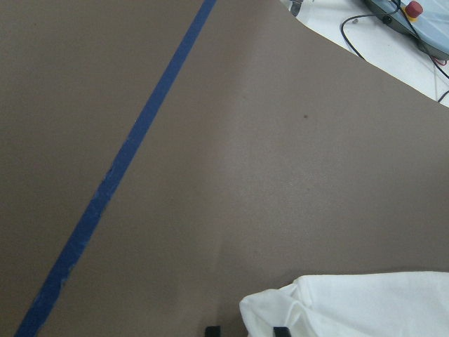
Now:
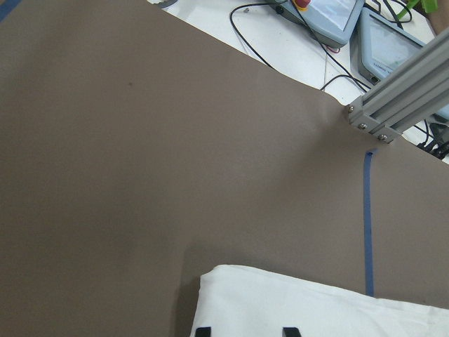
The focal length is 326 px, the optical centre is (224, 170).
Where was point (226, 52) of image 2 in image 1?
[378, 76]
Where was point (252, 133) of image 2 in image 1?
[417, 165]
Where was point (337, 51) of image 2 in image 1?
[444, 63]
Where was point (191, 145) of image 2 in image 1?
[368, 180]
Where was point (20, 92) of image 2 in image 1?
[217, 127]
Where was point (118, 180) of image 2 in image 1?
[313, 220]
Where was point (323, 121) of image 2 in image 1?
out of view
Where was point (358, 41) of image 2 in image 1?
out of view
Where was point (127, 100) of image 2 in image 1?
[305, 132]
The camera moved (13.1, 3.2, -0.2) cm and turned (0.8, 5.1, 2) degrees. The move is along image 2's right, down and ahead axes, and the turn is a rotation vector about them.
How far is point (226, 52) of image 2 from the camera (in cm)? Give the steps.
Same point in image 1: (378, 76)
Lens distortion: small
With the camera's turn undone = (378, 76) rotated by (-0.8, -5.1, -2) degrees = (340, 80)
Shift in x = 340 − 226 = 114 px
Pixels from centre = 340 − 224 = 116 px
Depth = (focal length × move right − pixels from centre × move ahead) ÷ shift = (326 × 13.1 − 116 × (-0.2)) ÷ 114 = (4270.6 − (-23.2)) ÷ 114 = 4293.8 ÷ 114 = 37.7 cm
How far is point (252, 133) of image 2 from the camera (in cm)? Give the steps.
Same point in image 1: (417, 165)
Lens distortion: small
With the camera's turn undone = (417, 165) rotated by (-0.8, -5.1, -2) degrees = (379, 164)
Shift in x = 379 − 252 = 127 px
Pixels from centre = 379 − 224 = 155 px
Depth = (focal length × move right − pixels from centre × move ahead) ÷ shift = (326 × 13.1 − 155 × (-0.2)) ÷ 127 = (4270.6 − (-31)) ÷ 127 = 4301.6 ÷ 127 = 33.9 cm
